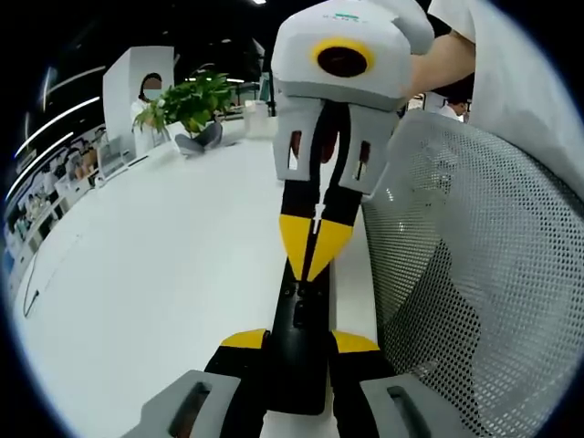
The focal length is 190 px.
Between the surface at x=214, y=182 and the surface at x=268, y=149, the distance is 22 cm.
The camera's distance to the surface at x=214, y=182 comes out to 33 cm.
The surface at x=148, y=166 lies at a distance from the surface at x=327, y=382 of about 81 cm.
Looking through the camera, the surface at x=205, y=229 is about 22 cm away.
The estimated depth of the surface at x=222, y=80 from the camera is 46 cm.
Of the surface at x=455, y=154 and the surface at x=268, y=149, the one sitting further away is the surface at x=268, y=149.
